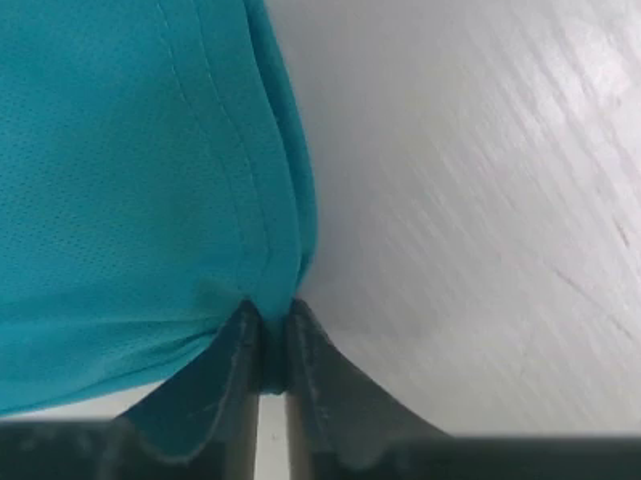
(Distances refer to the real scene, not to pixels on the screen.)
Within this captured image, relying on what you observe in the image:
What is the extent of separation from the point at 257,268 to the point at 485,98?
0.060 m

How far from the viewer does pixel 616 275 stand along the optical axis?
0.139 metres

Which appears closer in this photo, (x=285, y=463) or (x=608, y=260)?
(x=608, y=260)

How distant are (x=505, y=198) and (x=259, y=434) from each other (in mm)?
94

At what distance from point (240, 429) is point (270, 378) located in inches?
2.79

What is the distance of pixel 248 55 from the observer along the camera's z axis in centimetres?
12.2

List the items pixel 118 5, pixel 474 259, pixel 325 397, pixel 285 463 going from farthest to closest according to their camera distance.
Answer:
1. pixel 285 463
2. pixel 474 259
3. pixel 118 5
4. pixel 325 397

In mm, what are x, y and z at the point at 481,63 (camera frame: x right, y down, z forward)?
(30, -33, 120)

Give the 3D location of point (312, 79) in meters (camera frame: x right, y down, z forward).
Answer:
(-0.002, -0.032, 0.125)

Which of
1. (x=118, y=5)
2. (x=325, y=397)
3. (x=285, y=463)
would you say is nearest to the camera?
(x=325, y=397)

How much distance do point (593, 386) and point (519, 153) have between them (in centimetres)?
6.4

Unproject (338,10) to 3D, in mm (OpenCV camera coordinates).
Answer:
(3, -43, 119)

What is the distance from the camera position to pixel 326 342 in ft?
0.371

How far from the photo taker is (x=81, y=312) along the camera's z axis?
0.488 ft

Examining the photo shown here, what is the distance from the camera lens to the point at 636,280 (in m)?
0.138

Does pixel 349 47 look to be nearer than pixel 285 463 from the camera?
Yes

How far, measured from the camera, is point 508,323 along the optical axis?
147 millimetres

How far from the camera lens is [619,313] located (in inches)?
5.62

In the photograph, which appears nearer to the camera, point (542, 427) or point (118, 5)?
point (118, 5)

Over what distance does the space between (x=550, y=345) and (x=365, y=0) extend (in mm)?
89

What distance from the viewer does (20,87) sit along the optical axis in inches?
4.96

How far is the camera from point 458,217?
0.136 m
